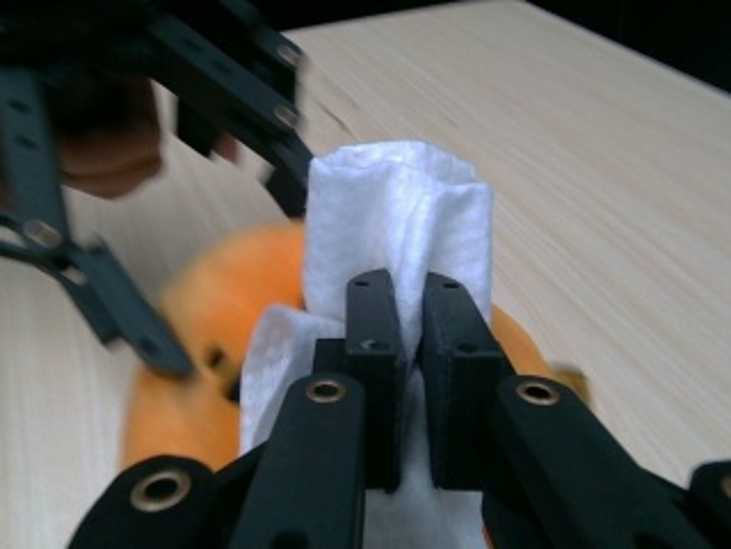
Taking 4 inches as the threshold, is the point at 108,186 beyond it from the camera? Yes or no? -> Yes.
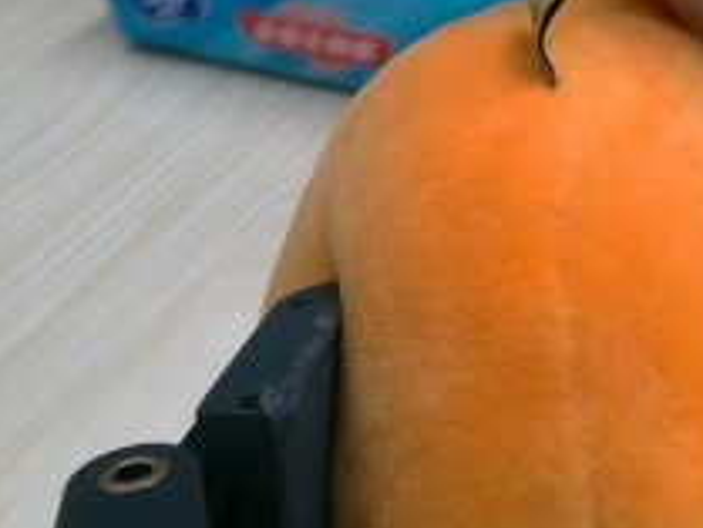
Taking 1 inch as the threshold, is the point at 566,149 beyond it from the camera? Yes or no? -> Yes.
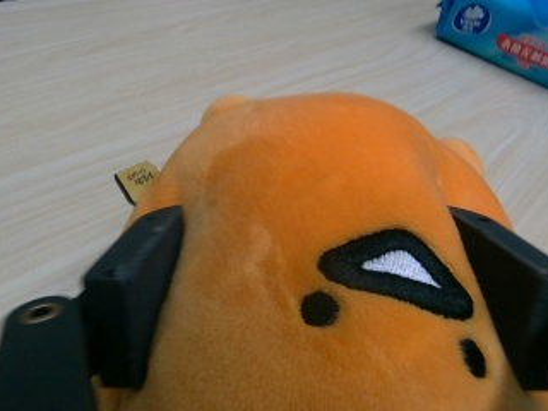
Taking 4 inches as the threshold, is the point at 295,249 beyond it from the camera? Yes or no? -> No.
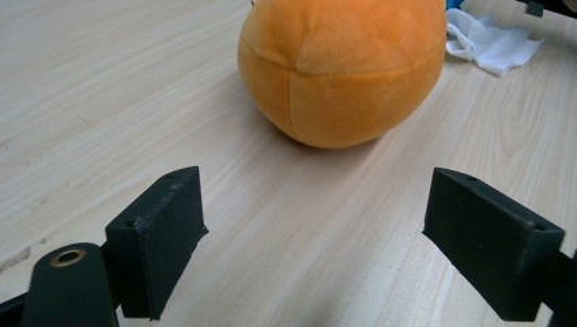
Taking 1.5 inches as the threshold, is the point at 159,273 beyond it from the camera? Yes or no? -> Yes.
